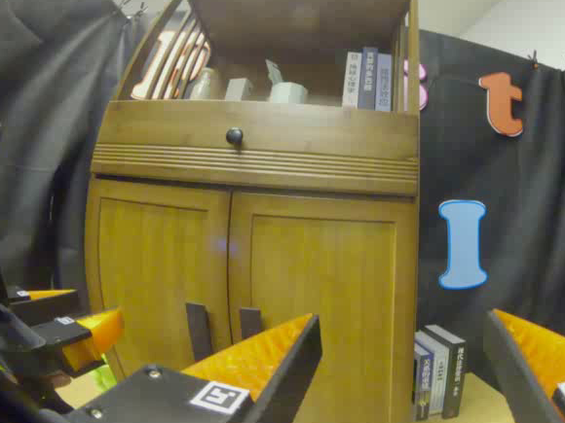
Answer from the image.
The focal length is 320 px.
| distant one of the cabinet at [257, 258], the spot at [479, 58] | The spot at [479, 58]. |
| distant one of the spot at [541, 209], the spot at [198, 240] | The spot at [541, 209]. |
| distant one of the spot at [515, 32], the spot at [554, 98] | The spot at [515, 32]. |
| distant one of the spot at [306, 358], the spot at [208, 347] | The spot at [208, 347]. |
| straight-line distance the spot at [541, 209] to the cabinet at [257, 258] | 90.2 cm. |
